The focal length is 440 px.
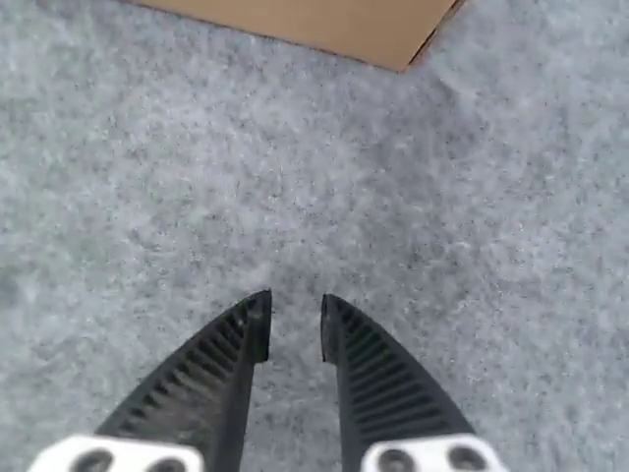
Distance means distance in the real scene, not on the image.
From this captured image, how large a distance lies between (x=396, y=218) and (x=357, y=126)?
0.037 meters

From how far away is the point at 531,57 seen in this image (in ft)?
0.606

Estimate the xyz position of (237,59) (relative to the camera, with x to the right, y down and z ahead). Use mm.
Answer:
(-31, -63, 158)

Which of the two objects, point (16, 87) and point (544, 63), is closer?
point (16, 87)

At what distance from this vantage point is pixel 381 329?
0.115 metres

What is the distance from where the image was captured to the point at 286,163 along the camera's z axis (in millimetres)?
155

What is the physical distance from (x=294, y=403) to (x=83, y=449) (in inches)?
3.03

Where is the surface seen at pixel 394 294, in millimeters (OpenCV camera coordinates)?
(25, 20, 154)

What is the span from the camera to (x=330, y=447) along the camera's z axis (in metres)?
0.141

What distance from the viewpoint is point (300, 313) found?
147 mm

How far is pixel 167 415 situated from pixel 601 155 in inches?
7.39

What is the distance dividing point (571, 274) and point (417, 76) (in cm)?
9.7

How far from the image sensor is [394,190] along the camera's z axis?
0.530 ft

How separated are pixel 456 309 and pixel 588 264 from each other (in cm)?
5.9

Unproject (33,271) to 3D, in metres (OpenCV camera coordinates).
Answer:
(-0.086, 0.011, 0.133)

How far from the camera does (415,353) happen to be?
0.153 metres

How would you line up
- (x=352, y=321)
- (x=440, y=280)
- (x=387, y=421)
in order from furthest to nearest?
(x=440, y=280) > (x=352, y=321) > (x=387, y=421)

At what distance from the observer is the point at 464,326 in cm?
15.8

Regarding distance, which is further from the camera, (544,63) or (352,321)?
(544,63)

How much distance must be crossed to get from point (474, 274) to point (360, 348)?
7.1 cm

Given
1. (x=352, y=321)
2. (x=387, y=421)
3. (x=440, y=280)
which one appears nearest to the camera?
(x=387, y=421)

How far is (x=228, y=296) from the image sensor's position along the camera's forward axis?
0.143 meters

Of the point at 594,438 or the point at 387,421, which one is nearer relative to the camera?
the point at 387,421
